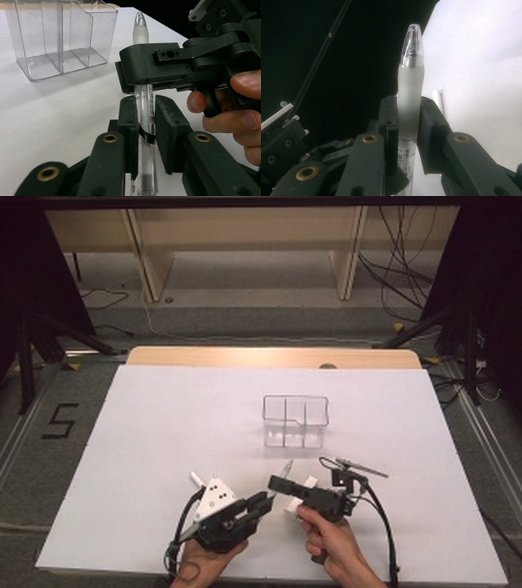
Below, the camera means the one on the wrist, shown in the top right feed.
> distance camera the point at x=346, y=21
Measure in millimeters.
1182
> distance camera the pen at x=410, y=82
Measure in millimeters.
81
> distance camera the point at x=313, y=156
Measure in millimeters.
172
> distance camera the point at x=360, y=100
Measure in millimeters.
1206
